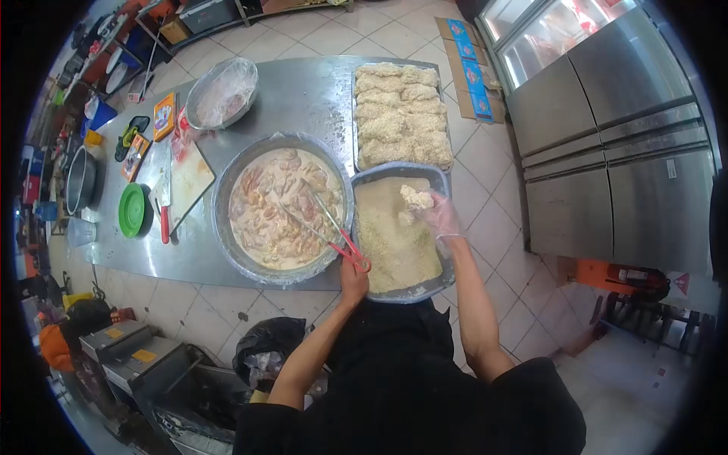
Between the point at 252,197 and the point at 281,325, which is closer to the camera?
the point at 252,197

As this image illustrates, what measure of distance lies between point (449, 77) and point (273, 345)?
2.230 m

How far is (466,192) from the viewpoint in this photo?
150.7cm

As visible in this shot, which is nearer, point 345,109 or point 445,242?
point 445,242

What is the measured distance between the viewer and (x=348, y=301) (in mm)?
511

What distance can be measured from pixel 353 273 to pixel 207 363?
6.054 feet

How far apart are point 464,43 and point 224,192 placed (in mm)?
2276

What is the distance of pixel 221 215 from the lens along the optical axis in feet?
1.731

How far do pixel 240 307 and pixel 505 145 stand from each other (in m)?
2.288

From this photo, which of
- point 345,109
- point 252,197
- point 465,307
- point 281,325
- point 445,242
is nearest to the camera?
point 465,307

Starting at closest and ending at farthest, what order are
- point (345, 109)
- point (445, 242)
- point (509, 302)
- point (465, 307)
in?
1. point (465, 307)
2. point (445, 242)
3. point (345, 109)
4. point (509, 302)

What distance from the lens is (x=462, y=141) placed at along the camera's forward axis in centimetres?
151.0

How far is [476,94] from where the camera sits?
5.016 feet

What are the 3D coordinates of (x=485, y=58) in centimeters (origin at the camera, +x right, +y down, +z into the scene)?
(104.1, -156.3, 153.3)

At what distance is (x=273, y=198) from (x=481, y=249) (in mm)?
1371

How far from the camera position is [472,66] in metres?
1.534

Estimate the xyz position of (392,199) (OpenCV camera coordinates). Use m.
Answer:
(0.054, -0.079, 0.634)

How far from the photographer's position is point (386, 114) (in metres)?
0.570

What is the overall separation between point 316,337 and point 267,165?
0.447m

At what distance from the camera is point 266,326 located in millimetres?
1296

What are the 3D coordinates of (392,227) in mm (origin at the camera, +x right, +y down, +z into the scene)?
(51, -2, 608)

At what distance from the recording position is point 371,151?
564 millimetres

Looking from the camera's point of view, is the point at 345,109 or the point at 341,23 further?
the point at 341,23
